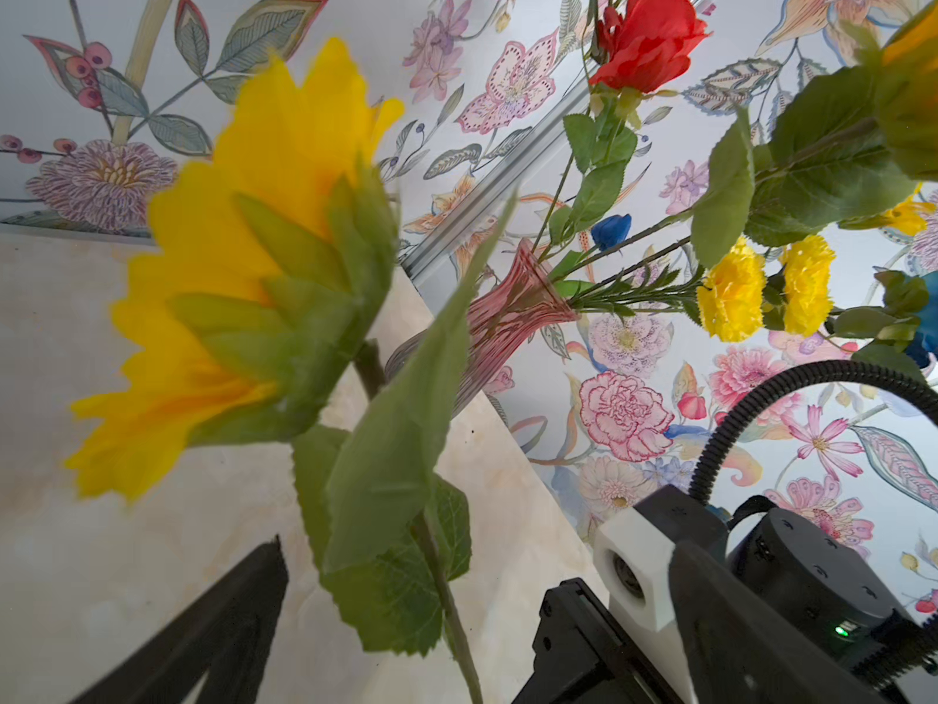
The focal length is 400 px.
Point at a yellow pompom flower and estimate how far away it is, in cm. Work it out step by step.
Pixel: (727, 294)
Opposite edges: (696, 289), (763, 289)
Size in the image = 763 - 696 = 67 px
True size ≈ 4.6 cm
Depth = focal length × true size / size in the image = 400 × 4.6 / 67 = 27.5 cm
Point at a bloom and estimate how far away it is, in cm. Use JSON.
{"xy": [98, 186], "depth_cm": 28.0}
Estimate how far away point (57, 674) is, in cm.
16.5
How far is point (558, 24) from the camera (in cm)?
45.8
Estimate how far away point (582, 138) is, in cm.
31.3
